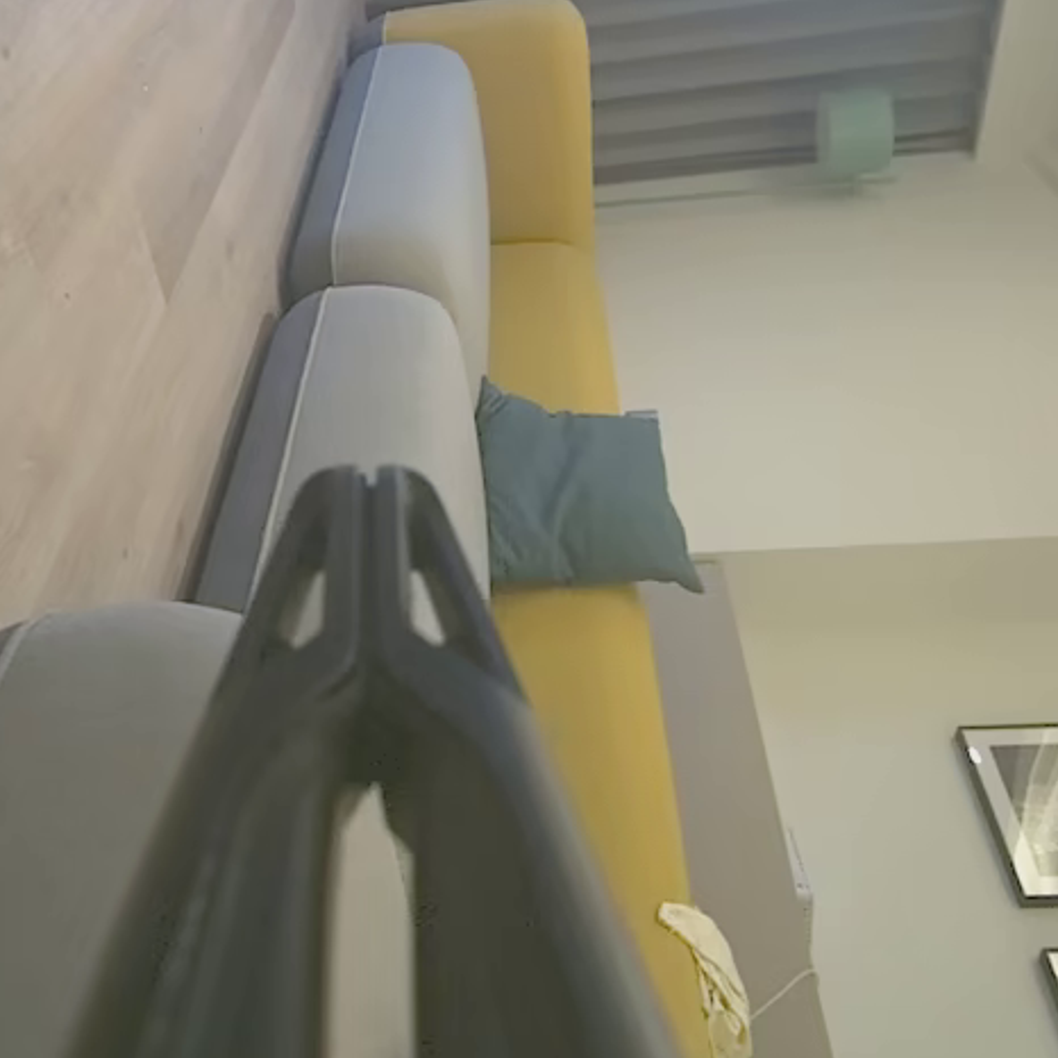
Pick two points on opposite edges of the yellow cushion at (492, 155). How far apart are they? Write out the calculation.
True size ≈ 67.8 cm
Endpoints: (484, 0), (497, 242)
Size in pixels = √((497 − 484)² + (242 − 0)²) = 242 px
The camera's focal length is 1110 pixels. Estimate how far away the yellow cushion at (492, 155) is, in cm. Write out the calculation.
Distance = focal length × true size / size in pixels = 1110 × 67.8 / 242 = 311.0 cm
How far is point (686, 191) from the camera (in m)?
4.06
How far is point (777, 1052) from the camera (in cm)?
170.6
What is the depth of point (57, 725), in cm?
69.7
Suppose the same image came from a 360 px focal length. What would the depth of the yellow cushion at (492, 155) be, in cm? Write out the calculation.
Distance = focal length × true size / size in pixels = 360 × 67.8 / 242 = 100.9 cm
